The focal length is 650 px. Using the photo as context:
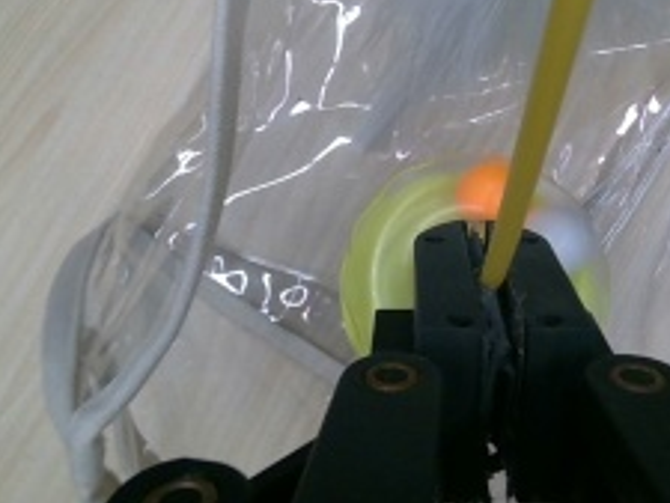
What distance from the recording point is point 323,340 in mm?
310

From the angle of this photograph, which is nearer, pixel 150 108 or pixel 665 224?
pixel 665 224

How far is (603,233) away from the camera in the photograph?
0.947ft

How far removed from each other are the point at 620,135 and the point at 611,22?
5.4cm

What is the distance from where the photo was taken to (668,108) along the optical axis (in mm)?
284

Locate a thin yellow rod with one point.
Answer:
(549, 78)

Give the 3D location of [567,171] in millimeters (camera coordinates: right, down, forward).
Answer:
(110, -38, 293)

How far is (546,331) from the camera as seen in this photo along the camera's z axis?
0.265ft

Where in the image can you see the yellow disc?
[385, 269]

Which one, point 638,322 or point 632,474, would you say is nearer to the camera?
point 632,474

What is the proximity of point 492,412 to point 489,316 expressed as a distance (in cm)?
1.5

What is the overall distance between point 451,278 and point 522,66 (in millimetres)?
227

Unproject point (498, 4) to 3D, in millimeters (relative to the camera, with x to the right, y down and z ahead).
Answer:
(78, -117, 297)

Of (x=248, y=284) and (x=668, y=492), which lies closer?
(x=668, y=492)

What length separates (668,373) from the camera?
0.070 meters

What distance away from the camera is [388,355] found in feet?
0.261

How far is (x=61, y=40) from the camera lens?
0.342 m

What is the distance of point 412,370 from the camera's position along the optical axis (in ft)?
0.249

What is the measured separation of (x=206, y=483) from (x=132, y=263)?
28.1 cm
